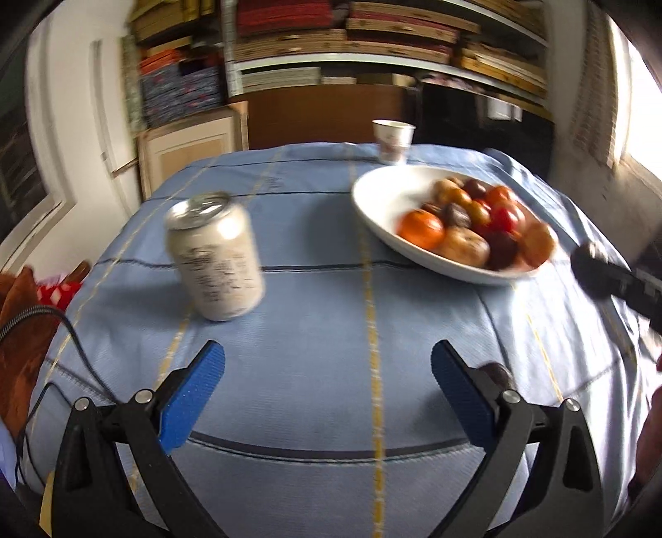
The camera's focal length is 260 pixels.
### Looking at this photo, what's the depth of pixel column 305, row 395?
0.152 m

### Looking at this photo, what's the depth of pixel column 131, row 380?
0.148 m

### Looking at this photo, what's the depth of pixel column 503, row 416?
0.056 m

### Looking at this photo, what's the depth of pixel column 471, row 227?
0.245 m

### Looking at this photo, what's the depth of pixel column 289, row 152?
0.523 m

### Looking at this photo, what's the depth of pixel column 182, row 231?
0.142 m

